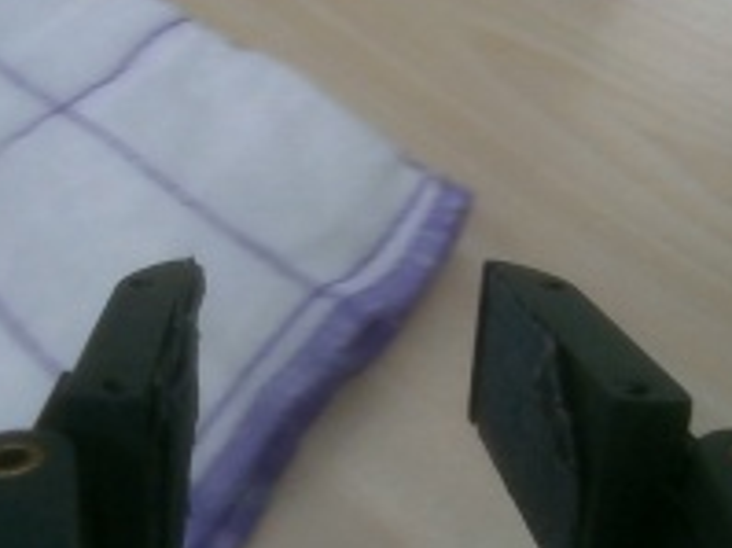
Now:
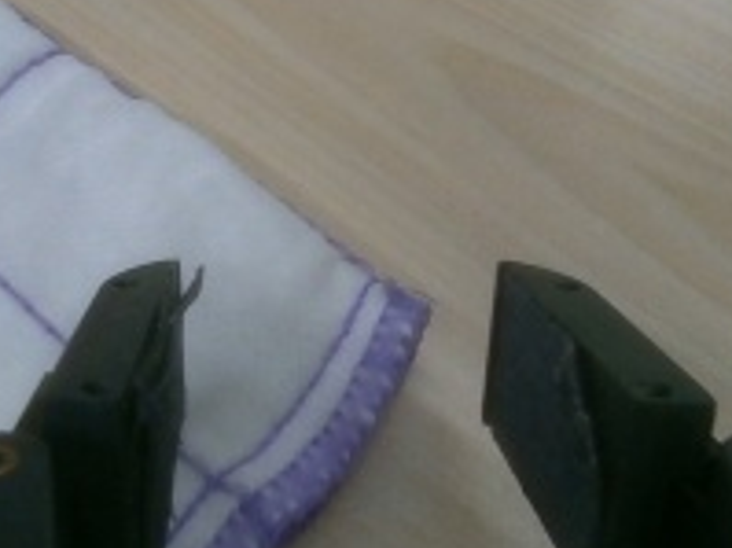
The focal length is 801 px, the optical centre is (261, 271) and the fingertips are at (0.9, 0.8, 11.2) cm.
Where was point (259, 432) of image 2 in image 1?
[350, 264]
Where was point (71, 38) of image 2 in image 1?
[196, 10]
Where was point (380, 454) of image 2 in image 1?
[441, 292]
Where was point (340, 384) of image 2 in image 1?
[407, 239]
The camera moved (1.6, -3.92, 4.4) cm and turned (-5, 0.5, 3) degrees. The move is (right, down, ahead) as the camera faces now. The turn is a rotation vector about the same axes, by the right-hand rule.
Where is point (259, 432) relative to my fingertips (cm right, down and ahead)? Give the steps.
In image 1: (350, 264)
Lens distortion: small
Corrected for the turn = (350, 264) rotated by (5, -0.5, -3) degrees = (341, 189)
Disparity in y = 189 - 432 = -243 px
Pixels from centre = 189 - 271 = -82 px
Depth = (focal length * move down - pixels from centre * move ahead) / disparity = (801 * (-3.92) - (-82) * 4.4) / (-243) = (-3139.92 - (-360.8)) / (-243) = -2779.12 / (-243) = 11.4 cm
Right of the camera = (x - centre x) * depth / focal length = (259 - 261) * 11.4 / 801 = 0.0 cm
Down from the camera = (y - centre y) * depth / focal length = (432 - 271) * 11.4 / 801 = 2.3 cm
From the fingertips = (right, down, depth) - fingertips = (0.0, 2.3, 11.4) - (0.9, 0.8, 11.2) = (-0.9, 1.5, 0.2) cm
Would the fingertips close on that exact spot? maybe
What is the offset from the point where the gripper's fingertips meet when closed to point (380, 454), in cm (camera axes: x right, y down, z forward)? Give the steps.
In image 1: (441, 292)
Lens distortion: small
Corrected for the turn = (441, 292) rotated by (5, -0.5, -3) degrees = (433, 213)
Disparity in y = 213 - 454 = -241 px
Pixels from centre = 213 - 271 = -58 px
Depth = (focal length * move down - pixels from centre * move ahead) / disparity = (801 * (-3.92) - (-58) * 4.4) / (-241) = (-3139.92 - (-255.2)) / (-241) = -2884.72 / (-241) = 12.0 cm
Right of the camera = (x - centre x) * depth / focal length = (380 - 261) * 12.0 / 801 = 1.8 cm
Down from the camera = (y - centre y) * depth / focal length = (454 - 271) * 12.0 / 801 = 2.7 cm
From the fingertips = (right, down, depth) - fingertips = (1.8, 2.7, 12.0) - (0.9, 0.8, 11.2) = (0.9, 1.9, 0.8) cm
Would the fingertips close on that exact spot? no
